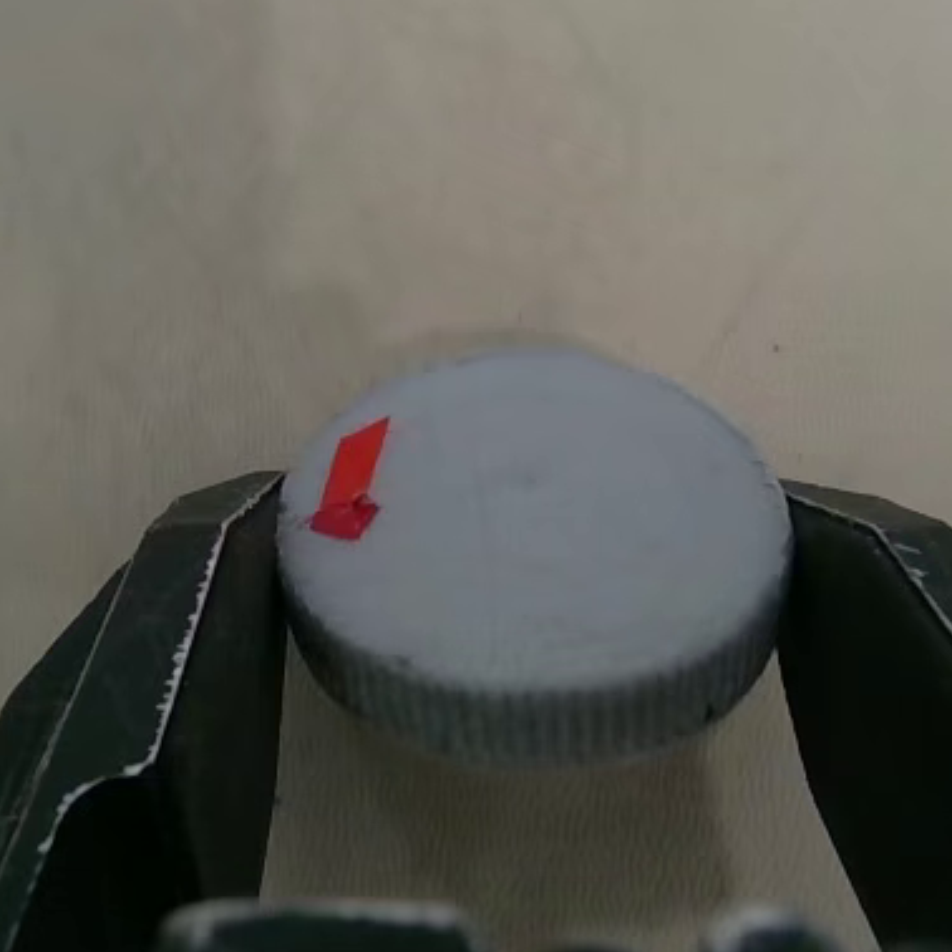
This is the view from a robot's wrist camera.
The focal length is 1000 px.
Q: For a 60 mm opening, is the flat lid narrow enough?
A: yes
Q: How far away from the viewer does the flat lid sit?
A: approximately 84 mm
